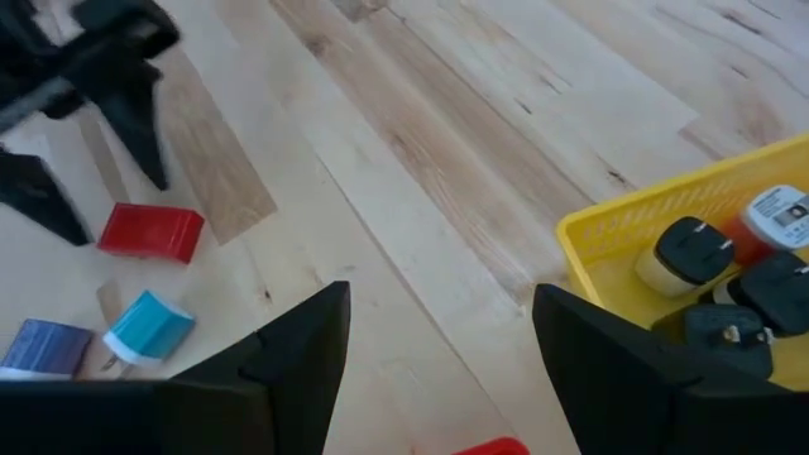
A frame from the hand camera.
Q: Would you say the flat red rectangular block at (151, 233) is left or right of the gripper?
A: Pretty sure it's left.
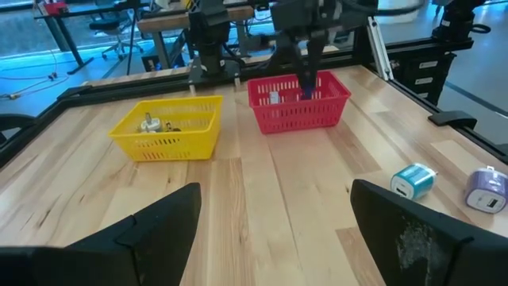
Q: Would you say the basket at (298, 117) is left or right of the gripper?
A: Pretty sure it's right.
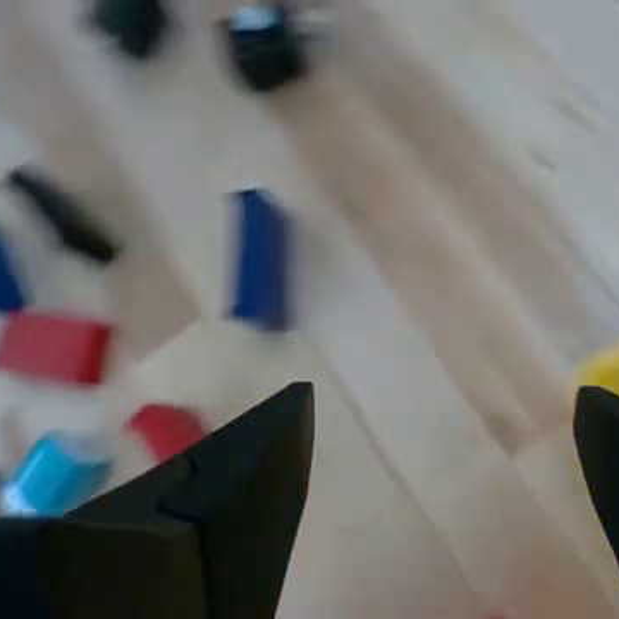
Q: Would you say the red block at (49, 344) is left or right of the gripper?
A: Pretty sure it's left.
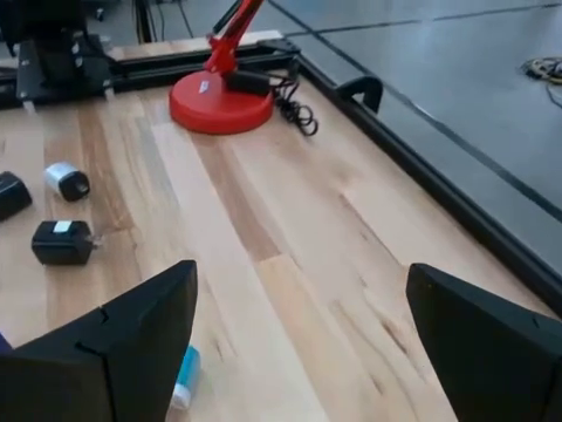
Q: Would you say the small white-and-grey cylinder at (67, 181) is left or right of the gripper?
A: Pretty sure it's left.
